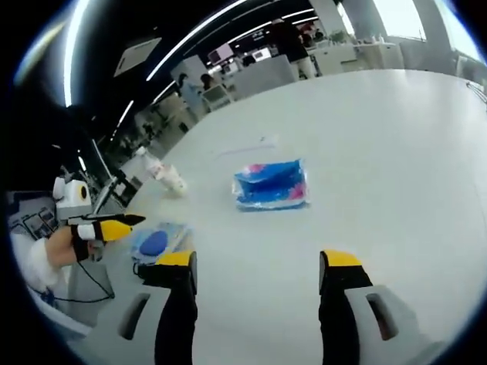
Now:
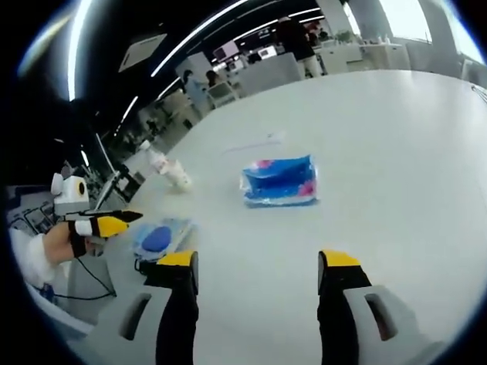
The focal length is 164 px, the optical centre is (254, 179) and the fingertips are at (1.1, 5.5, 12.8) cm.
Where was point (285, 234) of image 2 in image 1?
[276, 237]
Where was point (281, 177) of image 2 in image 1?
[271, 181]
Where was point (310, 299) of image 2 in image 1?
[306, 300]
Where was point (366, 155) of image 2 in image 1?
[358, 156]
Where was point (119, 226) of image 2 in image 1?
[122, 230]
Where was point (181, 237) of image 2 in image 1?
[177, 241]
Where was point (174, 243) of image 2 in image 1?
[170, 247]
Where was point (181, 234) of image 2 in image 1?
[177, 238]
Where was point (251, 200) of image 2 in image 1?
[243, 204]
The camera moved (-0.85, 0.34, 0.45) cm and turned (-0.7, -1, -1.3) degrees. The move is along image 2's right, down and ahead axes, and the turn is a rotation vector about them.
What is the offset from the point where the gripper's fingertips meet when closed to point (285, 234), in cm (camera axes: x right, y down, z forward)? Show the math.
In image 1: (276, 237)
Lens distortion: small
With the camera's turn undone = (276, 237) rotated by (0.7, 1, 1.3) degrees = (278, 235)
Shift in x = 278 − 285 = -7 px, too small to triangulate
Depth by eye ≈ 21.9 cm
Right of the camera ≈ 4.3 cm
Down from the camera ≈ 7.7 cm
Offset = (right, down, depth) − fingertips = (4.3, 7.7, 21.9) − (1.1, 5.5, 12.8) = (3.2, 2.2, 9.1) cm
Would the fingertips close on that exact spot? no
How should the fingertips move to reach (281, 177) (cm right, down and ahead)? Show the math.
In image 1: (271, 181)
Lens distortion: small
With the camera's turn undone = (271, 181) rotated by (0.7, 1, 1.3) degrees = (274, 179)
Shift in x = 274 − 281 = -7 px, too small to triangulate
Depth by eye ≈ 27.4 cm
Right of the camera = (x − centre x) × depth / focal length = (281 − 254) × 27.4 / 164 = 4.5 cm
Down from the camera = (y − centre y) × depth / focal length = (177 − 179) × 27.4 / 164 = -0.3 cm
Offset = (right, down, depth) − fingertips = (4.5, -0.3, 27.4) − (1.1, 5.5, 12.8) = (3.4, -5.8, 14.6) cm
Would the fingertips close on that exact spot? no
